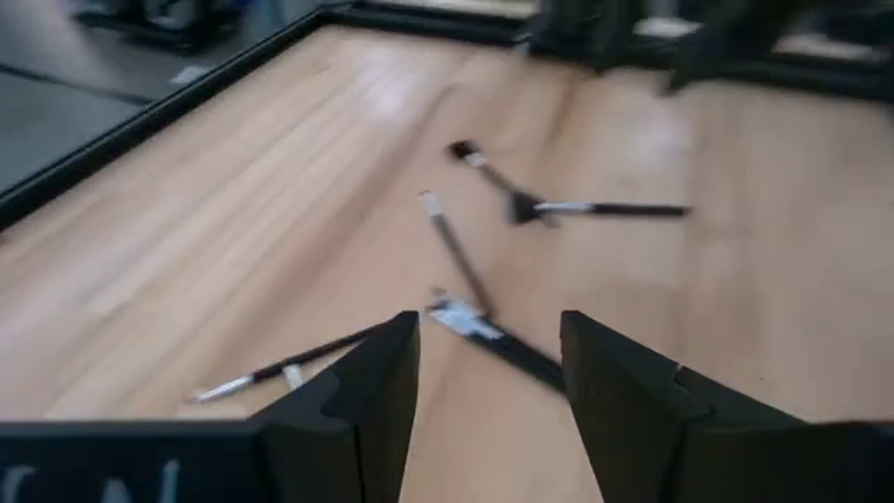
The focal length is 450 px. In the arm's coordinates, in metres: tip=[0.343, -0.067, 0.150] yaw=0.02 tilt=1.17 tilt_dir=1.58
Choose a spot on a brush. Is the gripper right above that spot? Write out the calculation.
Brush: at (481, 333)
Going straight down, the gripper lands: below the picture
Error right in the picture ≈ 0.013 m
Error up in the picture ≈ 0.113 m
Picture right, in the arm's axes = (cos(yaw), sin(yaw)) = (cos(0.02), sin(0.02)) = (1.000, 0.020)
Picture up, in the arm's axes = (-sin(yaw), cos(yaw)) = (-0.020, 1.000)
Move = error right × picture right + error up × picture up = 0.013 × (1.000, 0.020) + 0.113 × (-0.020, 1.000) = (0.011, 0.113) m
New position = tip + move = (0.343, -0.067) + (0.011, 0.113) = (0.354, 0.046) m
Distance to move = √(0.011² + 0.113²) = 0.114 m
Lined up (within 0.02 m)? 0.114 ≥ 0.02, so no
